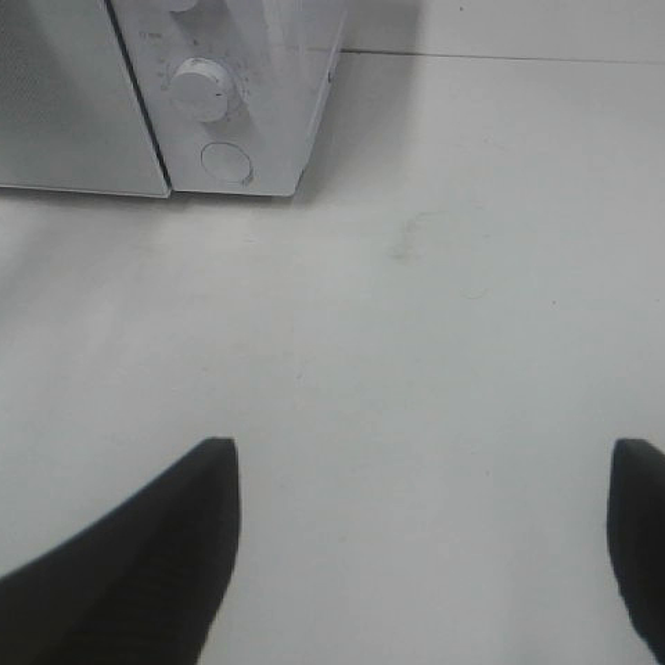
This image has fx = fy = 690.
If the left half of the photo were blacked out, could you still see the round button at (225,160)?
no

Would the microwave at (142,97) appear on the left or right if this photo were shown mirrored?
right

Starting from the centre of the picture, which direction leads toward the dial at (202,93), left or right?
left

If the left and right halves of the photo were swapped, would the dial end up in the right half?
yes

